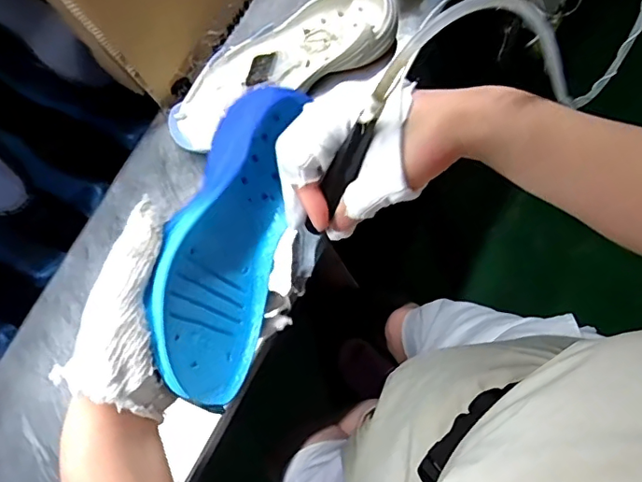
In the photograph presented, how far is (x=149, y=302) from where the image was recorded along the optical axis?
0.33m

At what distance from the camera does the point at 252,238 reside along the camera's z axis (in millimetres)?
397

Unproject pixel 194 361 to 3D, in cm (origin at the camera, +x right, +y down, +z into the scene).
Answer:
(-8.0, 7.8, 34.9)

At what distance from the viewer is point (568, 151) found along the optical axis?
0.30 metres

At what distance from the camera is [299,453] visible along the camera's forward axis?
2.445 feet

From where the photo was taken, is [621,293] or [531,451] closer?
[531,451]

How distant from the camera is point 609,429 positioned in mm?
231

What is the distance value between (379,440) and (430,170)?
280 mm

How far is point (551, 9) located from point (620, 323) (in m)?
0.70

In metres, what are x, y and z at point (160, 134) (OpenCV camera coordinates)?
(-0.181, -0.122, 0.648)

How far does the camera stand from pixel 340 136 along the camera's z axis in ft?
0.99

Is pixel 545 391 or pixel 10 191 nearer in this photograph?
pixel 545 391

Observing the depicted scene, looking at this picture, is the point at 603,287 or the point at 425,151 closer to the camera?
the point at 425,151

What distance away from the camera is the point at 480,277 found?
1311 millimetres

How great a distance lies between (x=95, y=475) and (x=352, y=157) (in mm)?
229

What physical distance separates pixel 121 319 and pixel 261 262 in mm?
110

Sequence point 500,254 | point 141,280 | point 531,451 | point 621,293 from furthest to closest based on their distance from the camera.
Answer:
1. point 500,254
2. point 621,293
3. point 141,280
4. point 531,451

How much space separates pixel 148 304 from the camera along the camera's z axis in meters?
0.33

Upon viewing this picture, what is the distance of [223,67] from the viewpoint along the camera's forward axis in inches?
25.21

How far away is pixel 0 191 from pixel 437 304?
586mm

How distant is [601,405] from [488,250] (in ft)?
3.46

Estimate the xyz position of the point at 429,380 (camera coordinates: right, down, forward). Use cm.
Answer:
(9.4, 12.1, 44.0)

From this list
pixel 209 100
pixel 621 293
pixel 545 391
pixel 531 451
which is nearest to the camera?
pixel 531 451
